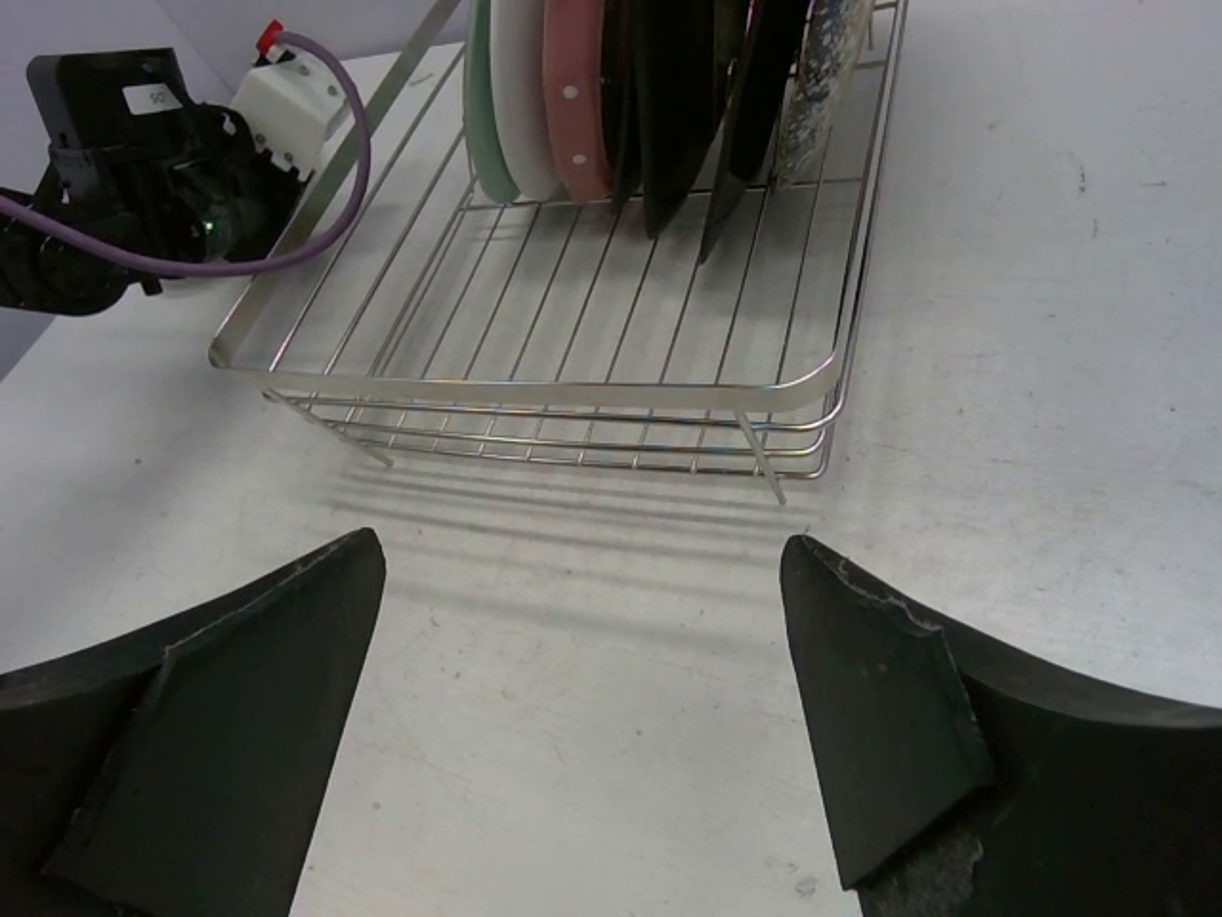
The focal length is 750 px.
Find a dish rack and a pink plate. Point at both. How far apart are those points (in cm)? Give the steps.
Dish rack: at (468, 325), depth ≈ 48.9 cm
Pink plate: at (587, 167), depth ≈ 41.5 cm
Difference across the image ≈ 10.9 cm
Depth difference = 48.9 − 41.5 = 7.4 cm
Straight-line distance = √(difference across the image² + depth difference²) = √(10.9² + 7.4²) = 13.2 cm
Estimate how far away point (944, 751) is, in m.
0.078
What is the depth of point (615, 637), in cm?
34.2
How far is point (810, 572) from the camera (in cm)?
13.0
